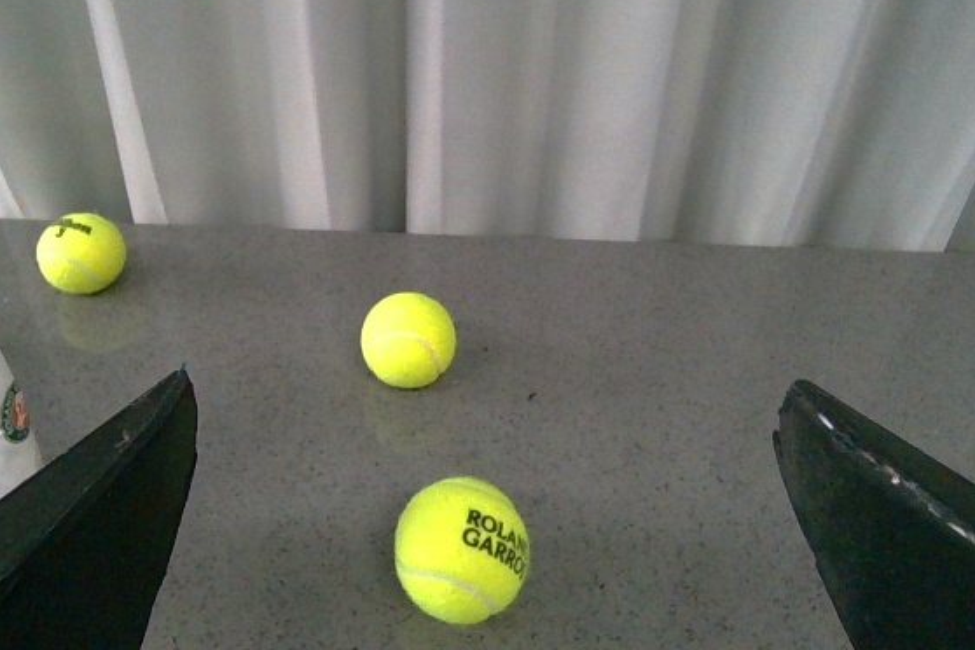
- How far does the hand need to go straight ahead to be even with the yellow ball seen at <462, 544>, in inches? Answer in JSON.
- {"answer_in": 5.3}
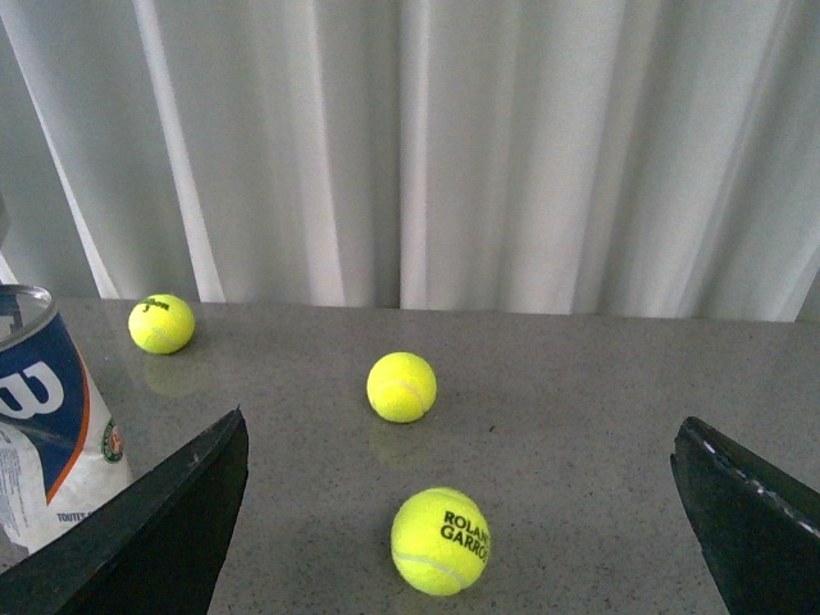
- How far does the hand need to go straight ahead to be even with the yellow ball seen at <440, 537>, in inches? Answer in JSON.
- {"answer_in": 5.3}
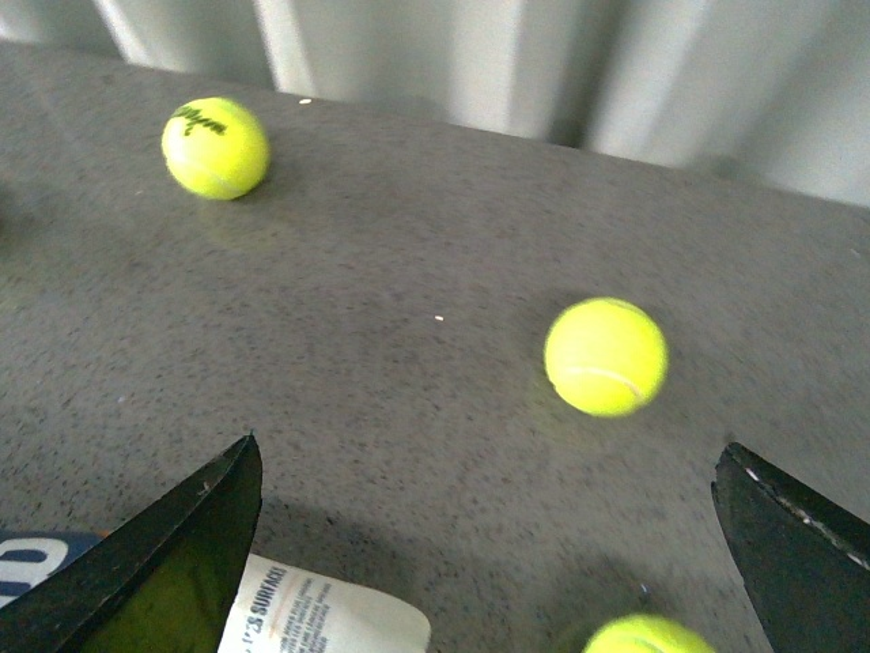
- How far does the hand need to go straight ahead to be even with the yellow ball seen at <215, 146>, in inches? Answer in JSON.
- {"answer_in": 11.7}
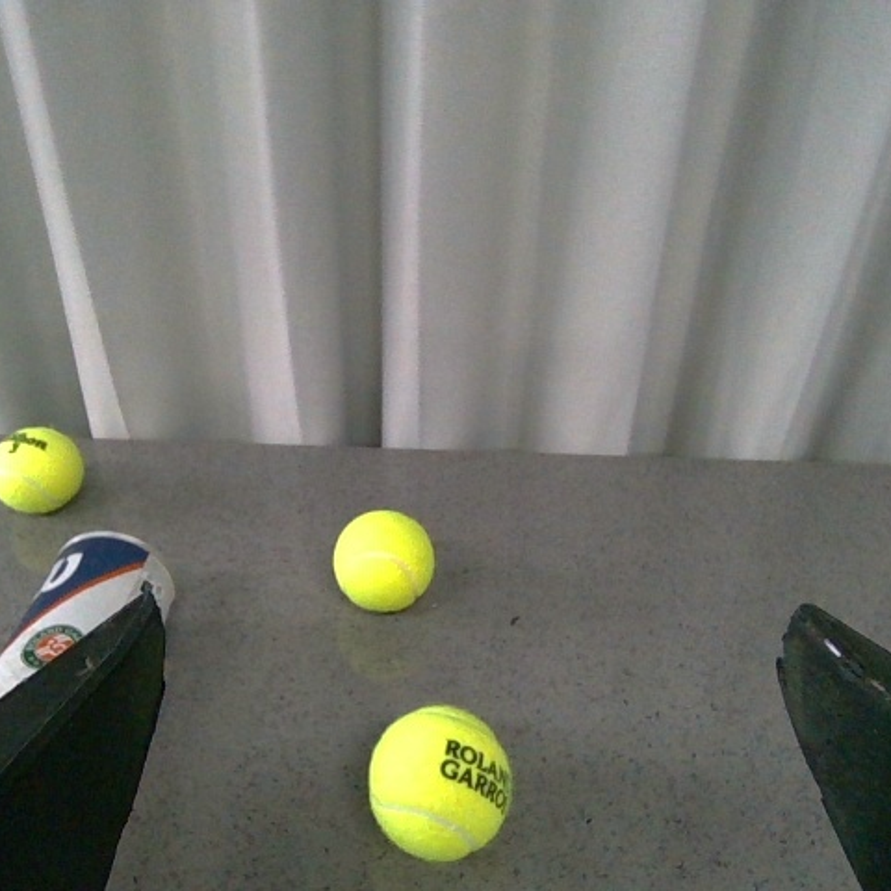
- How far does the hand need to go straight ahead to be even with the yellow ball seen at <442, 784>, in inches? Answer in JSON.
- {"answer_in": 5.3}
